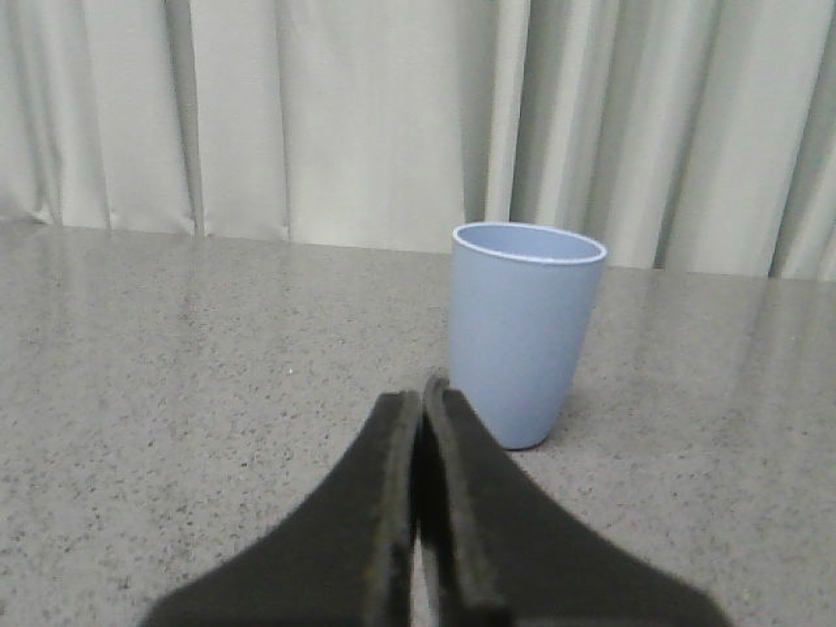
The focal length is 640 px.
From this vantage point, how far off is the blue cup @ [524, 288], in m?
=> 0.292 m from the camera.
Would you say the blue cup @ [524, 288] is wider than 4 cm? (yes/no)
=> yes
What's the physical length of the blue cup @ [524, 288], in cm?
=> I make the blue cup @ [524, 288] about 12.2 cm.
